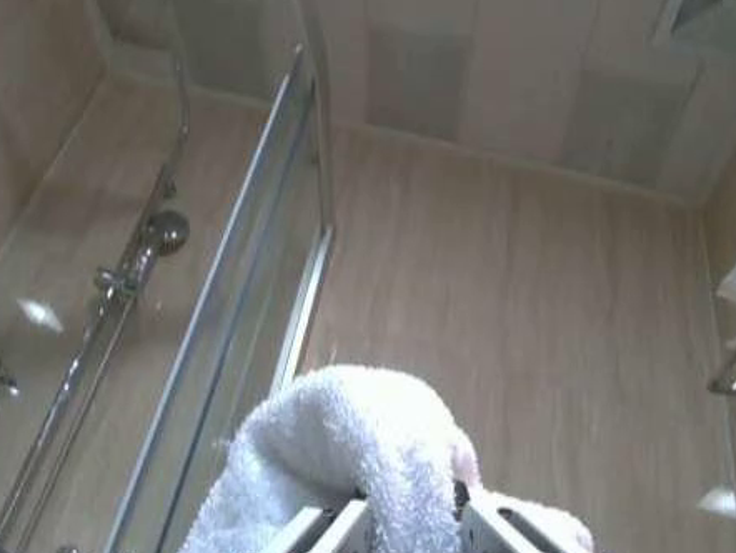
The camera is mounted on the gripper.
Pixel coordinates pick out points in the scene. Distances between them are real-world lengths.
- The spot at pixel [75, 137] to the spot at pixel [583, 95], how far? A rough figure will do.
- 151 centimeters.
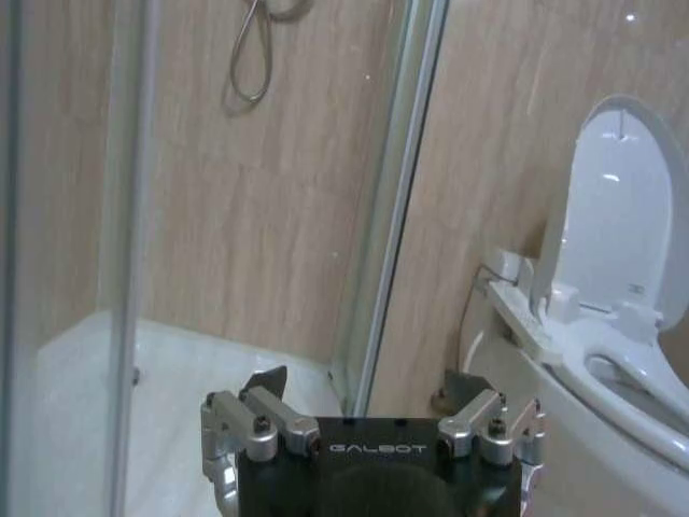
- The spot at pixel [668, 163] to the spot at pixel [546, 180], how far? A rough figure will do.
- 32 centimeters.
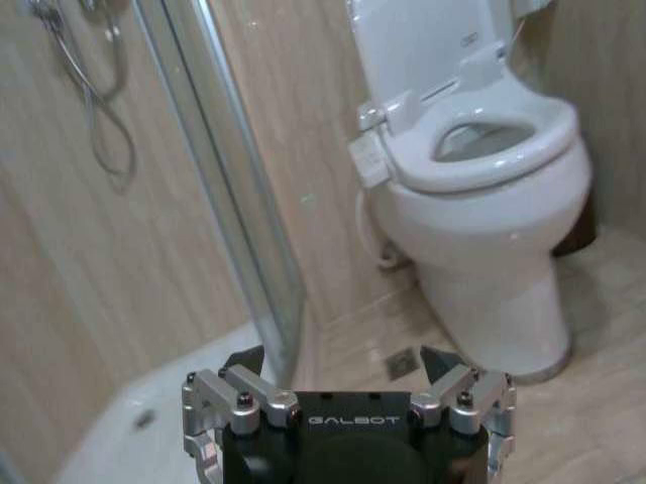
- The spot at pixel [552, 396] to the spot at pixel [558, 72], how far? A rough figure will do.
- 87 centimeters.
